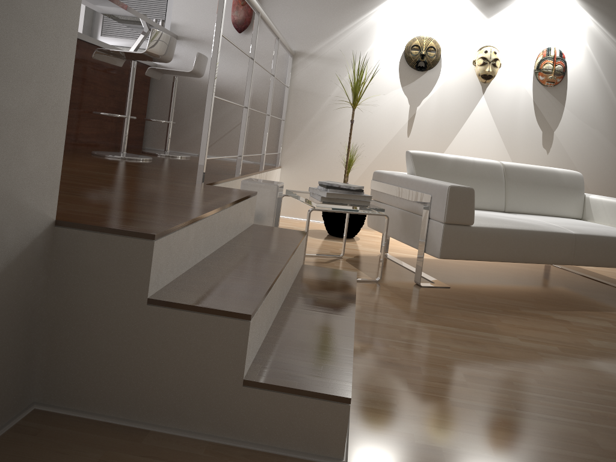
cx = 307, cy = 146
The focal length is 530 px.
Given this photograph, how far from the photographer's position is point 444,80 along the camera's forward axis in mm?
4595

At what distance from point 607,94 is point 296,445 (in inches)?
169

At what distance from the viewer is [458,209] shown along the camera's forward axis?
108 inches

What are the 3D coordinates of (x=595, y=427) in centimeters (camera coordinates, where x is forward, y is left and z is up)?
(151, -83, -81)

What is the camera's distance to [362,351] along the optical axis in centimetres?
186

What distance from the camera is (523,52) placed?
4524 millimetres

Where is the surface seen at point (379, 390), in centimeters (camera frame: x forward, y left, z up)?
(158, -21, -73)

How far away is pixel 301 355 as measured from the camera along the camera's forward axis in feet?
4.55

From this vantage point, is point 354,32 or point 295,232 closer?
point 295,232

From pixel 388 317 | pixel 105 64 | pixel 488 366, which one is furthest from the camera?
pixel 105 64

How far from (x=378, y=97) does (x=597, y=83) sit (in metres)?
1.84

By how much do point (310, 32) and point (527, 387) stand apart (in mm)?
3559

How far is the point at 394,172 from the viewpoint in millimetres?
3346

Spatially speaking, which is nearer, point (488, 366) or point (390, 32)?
point (488, 366)

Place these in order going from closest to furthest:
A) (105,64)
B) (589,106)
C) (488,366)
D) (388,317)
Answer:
(488,366), (388,317), (105,64), (589,106)

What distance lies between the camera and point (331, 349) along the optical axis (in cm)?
145

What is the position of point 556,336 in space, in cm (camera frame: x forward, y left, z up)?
(230, -109, -83)

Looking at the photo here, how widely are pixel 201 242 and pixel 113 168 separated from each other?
1.23 m

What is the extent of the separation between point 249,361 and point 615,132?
4.23m

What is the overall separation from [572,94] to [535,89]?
1.03 feet

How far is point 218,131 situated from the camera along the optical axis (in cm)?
480

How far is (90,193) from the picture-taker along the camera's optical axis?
1.75 meters

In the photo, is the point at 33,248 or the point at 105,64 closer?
the point at 33,248
